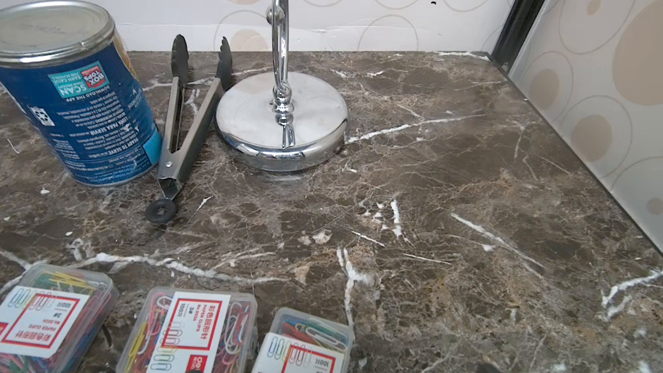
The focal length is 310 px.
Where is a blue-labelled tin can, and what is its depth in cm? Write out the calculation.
Pixel: (50, 46)
Opposite edges: (30, 121), (123, 48)
Apparent size = √((123 - 30)² + (121 - 48)²) = 118 px
True size ≈ 8.3 cm
Depth = focal length · true size / apparent size = 310 · 8.3 / 118 = 21.8 cm
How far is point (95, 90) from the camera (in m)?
0.23
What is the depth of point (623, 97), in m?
0.38
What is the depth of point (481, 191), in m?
0.31
